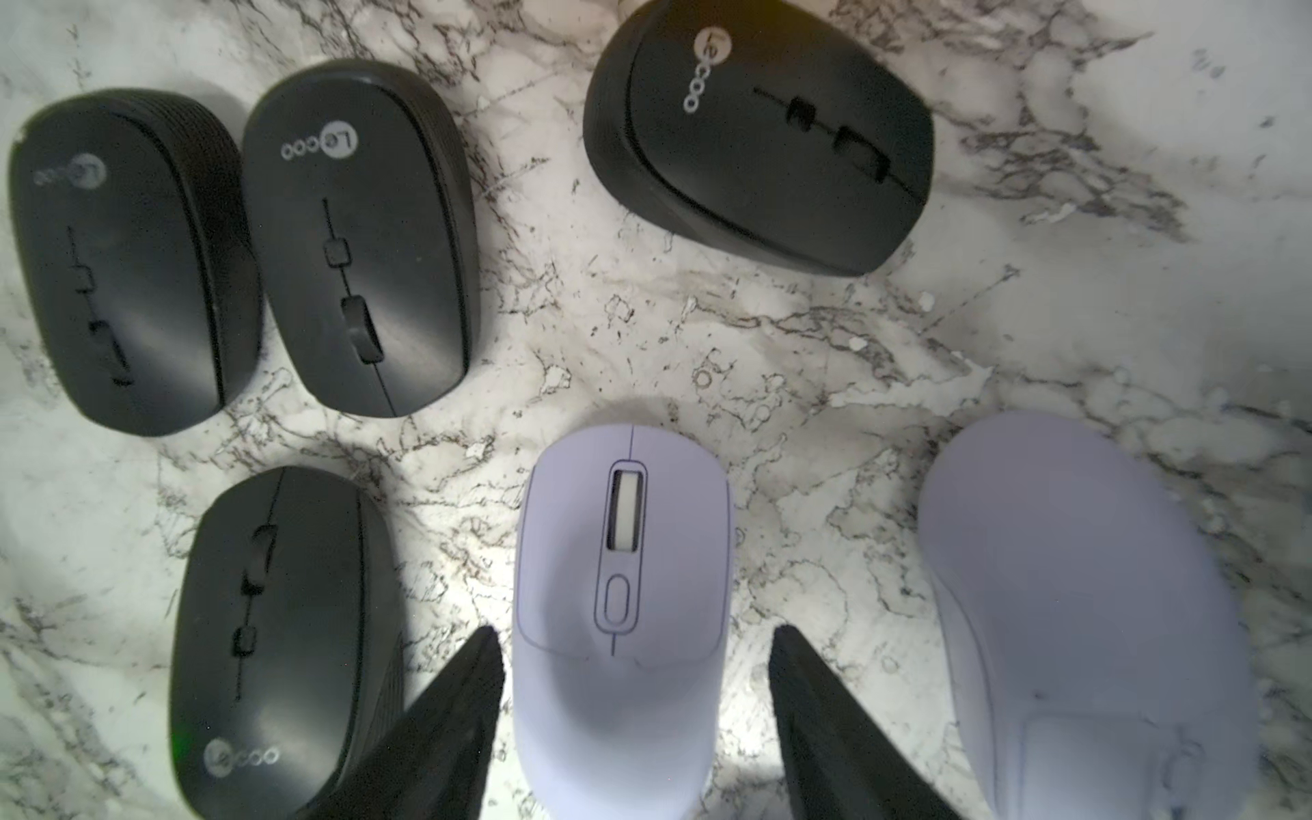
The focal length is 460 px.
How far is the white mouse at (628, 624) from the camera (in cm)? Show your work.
True size ~ 5.1 cm
Edge pixels: (514, 617), (726, 630)
Size in pixels = sqrt((726 - 514)**2 + (630 - 617)**2) = 212 px
Depth = focal length * true size / size in pixels = 460 * 5.1 / 212 = 11.1 cm
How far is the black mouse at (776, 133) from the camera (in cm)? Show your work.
True size ~ 9.3 cm
Edge pixels: (595, 70), (929, 187)
Size in pixels = sqrt((929 - 595)**2 + (187 - 70)**2) = 354 px
Depth = focal length * true size / size in pixels = 460 * 9.3 / 354 = 12.1 cm
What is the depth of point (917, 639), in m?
0.14
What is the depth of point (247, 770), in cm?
11.8
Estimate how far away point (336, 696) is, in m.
0.12
